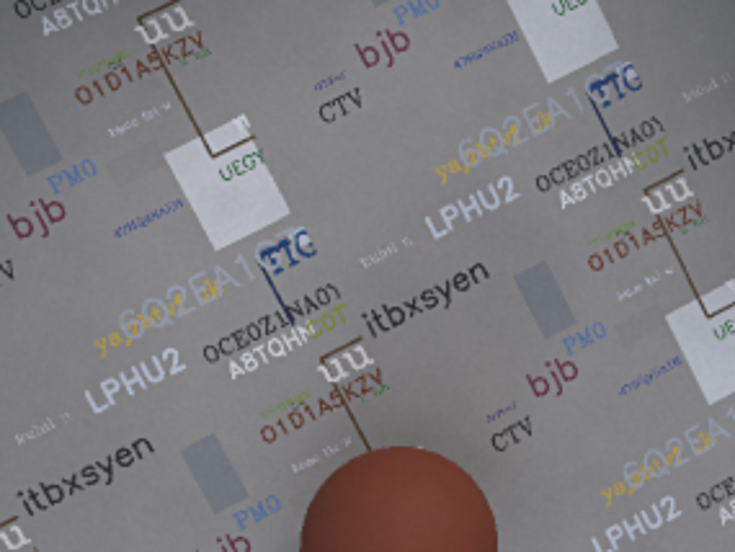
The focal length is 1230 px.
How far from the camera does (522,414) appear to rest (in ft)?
0.805

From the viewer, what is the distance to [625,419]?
0.246 metres

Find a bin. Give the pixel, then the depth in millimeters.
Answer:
[522,228], 245 millimeters

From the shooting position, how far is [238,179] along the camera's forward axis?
0.245 meters

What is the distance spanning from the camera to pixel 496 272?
24.5cm

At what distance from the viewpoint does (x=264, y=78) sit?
245mm

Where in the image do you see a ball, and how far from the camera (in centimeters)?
(398, 545), 20.9 centimeters

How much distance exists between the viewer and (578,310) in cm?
24.6

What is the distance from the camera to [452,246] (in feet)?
0.805
